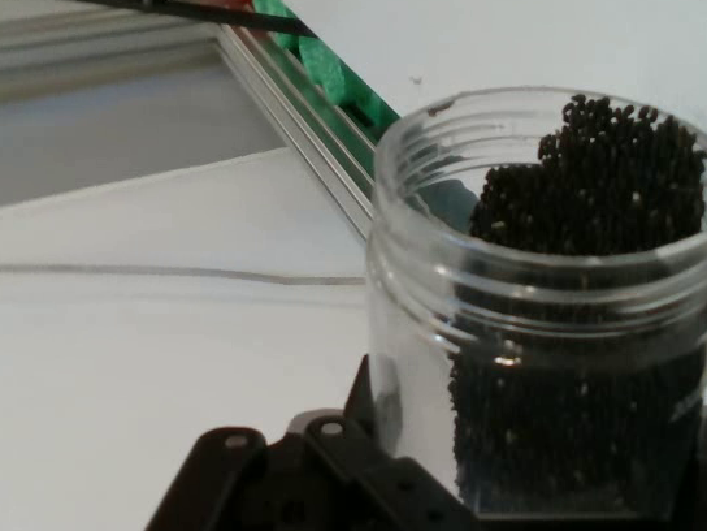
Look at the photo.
[request] Which is nearer to us in this shot, the surface at (96, 69) or the surface at (194, 251)?
[reply] The surface at (194, 251).
[request] Find the depth of the surface at (237, 68). (Unit: m) A rough figure will do.
[reply] Approximately 1.03 metres.
[request] Does the surface at (660, 55) sit beyond the 0.87 metres mark from the camera?
[reply] Nope.
